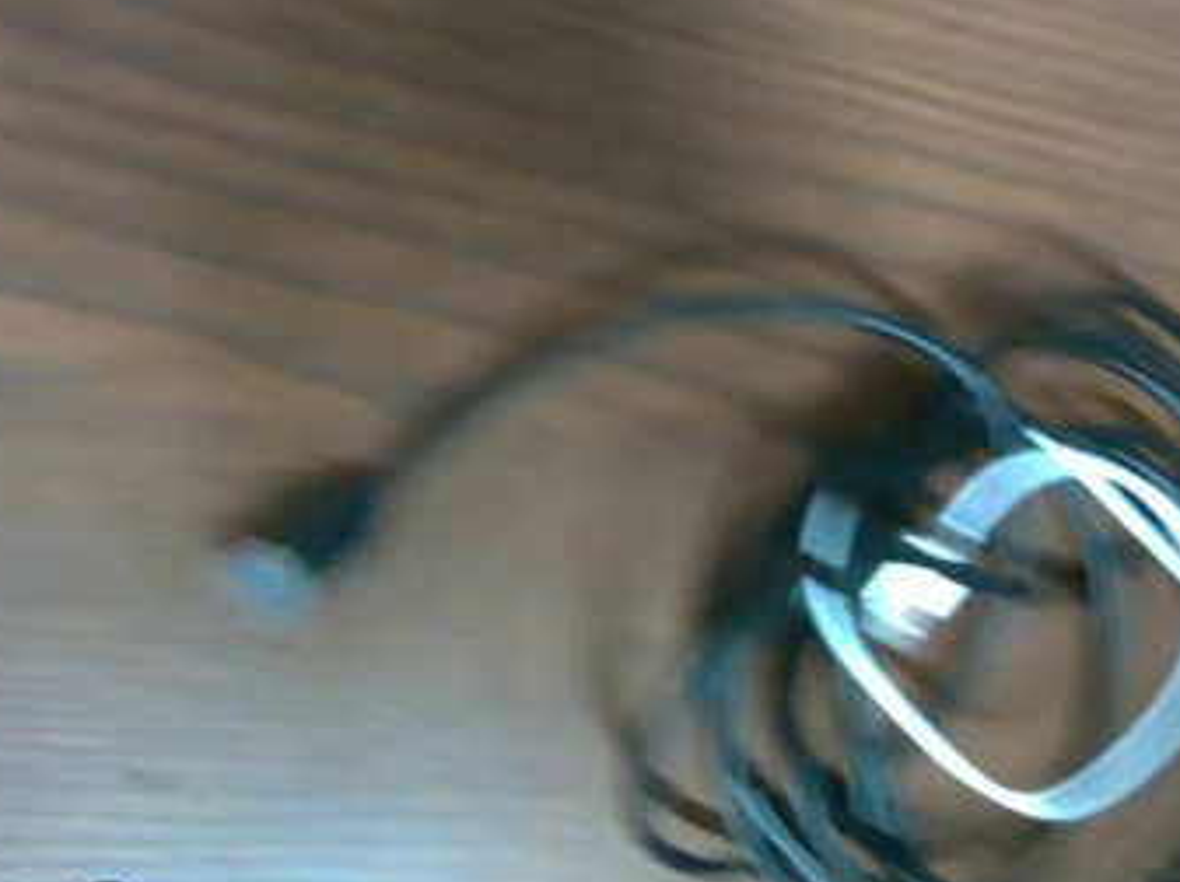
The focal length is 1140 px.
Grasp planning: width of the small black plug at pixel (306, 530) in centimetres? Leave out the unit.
1.8

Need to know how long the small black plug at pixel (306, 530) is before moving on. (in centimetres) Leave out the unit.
3.4

